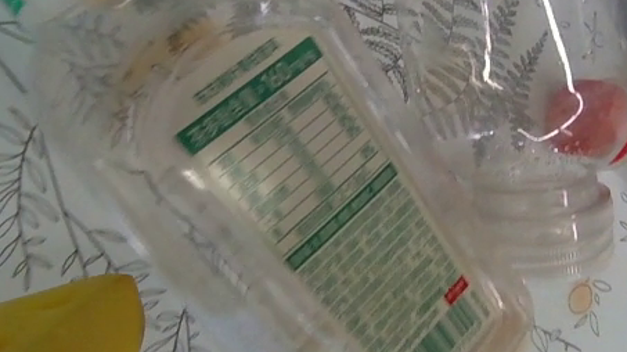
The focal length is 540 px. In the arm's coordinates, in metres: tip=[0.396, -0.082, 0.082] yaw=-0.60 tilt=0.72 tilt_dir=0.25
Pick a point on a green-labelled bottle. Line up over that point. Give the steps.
Green-labelled bottle: pixel (303, 183)
Going straight down, the gripper lands at: (369, 288)
Offset right in the picture ≈ -0.013 m
Offset up in the picture ≈ 0.020 m
Picture right, in the arm's axes = (cos(yaw), sin(yaw)) = (cos(-0.60), sin(-0.60)) = (0.825, -0.565)
Picture up, in the arm's axes = (-sin(yaw), cos(yaw)) = (0.565, 0.825)
Move = offset right × picture right + offset up × picture up = -0.013 × (0.825, -0.565) + 0.020 × (0.565, 0.825) = (0.001, 0.024) m
New position = tip + move = (0.396, -0.082) + (0.001, 0.024) = (0.397, -0.058) m
Length of the move = √(0.001² + 0.024²) = 0.024 m
Lined up before moving (within 0.02 m)? 0.024 ≥ 0.02, so no
